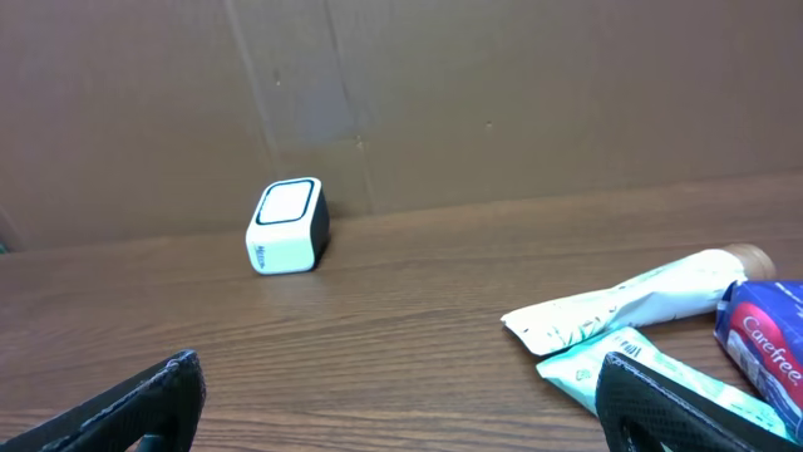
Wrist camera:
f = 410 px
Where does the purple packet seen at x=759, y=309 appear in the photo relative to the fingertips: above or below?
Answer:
Above.
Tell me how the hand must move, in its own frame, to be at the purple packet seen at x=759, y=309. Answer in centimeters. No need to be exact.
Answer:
Right by 23 centimeters, down by 9 centimeters and forward by 14 centimeters.
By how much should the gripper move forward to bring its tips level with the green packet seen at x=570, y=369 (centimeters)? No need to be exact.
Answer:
15 centimeters.
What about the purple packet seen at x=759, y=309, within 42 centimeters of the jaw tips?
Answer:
Yes.
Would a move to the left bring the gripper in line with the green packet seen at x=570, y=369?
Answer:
No.
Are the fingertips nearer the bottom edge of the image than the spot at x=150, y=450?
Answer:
No.
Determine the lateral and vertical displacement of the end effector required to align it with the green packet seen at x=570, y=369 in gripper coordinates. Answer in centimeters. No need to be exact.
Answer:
Right by 12 centimeters and down by 14 centimeters.
